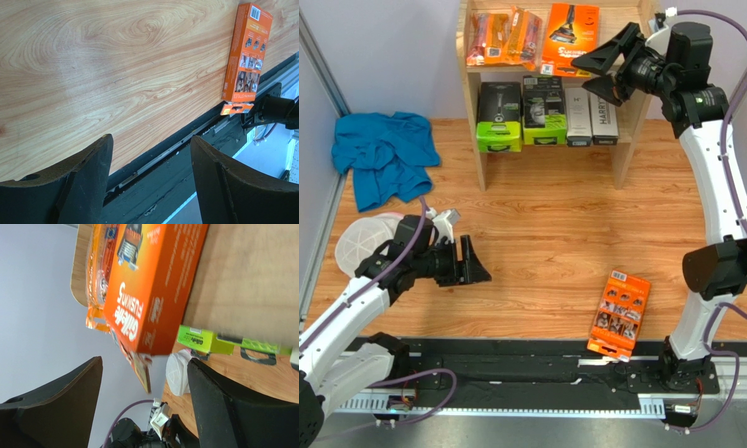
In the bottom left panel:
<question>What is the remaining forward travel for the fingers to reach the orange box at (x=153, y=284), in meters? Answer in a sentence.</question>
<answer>Looking down the gripper's axis, the fingertips are behind the orange box at (x=153, y=284) by 0.005 meters.</answer>
